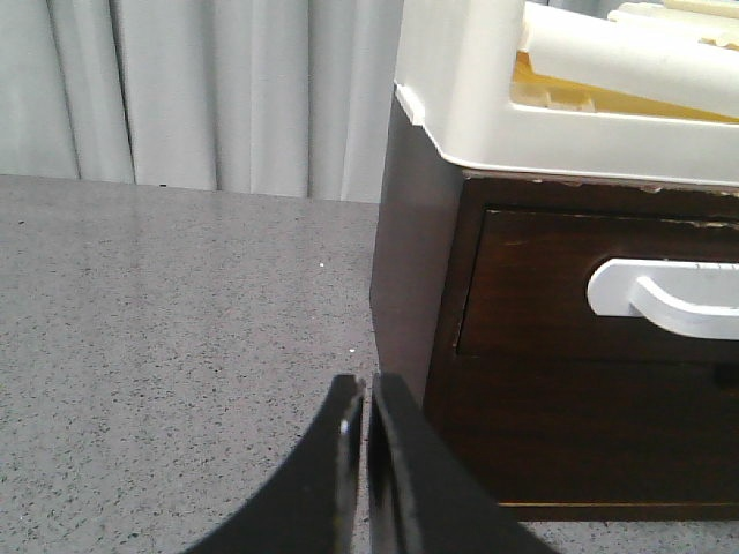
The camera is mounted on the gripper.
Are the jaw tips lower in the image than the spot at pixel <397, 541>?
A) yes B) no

B) no

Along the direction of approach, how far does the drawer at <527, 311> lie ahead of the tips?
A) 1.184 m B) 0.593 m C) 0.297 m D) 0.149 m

D) 0.149 m

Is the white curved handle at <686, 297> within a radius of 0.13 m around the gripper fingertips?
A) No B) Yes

A) No

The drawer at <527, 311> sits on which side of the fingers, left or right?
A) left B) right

B) right

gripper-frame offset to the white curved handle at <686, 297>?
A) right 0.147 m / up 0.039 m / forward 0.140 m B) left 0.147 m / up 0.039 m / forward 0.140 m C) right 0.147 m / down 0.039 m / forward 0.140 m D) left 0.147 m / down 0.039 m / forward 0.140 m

C) right 0.147 m / down 0.039 m / forward 0.140 m

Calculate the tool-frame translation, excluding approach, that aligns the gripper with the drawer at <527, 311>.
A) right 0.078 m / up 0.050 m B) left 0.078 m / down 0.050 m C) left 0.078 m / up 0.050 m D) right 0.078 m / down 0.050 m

D) right 0.078 m / down 0.050 m

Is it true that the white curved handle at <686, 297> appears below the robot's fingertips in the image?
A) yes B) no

B) no

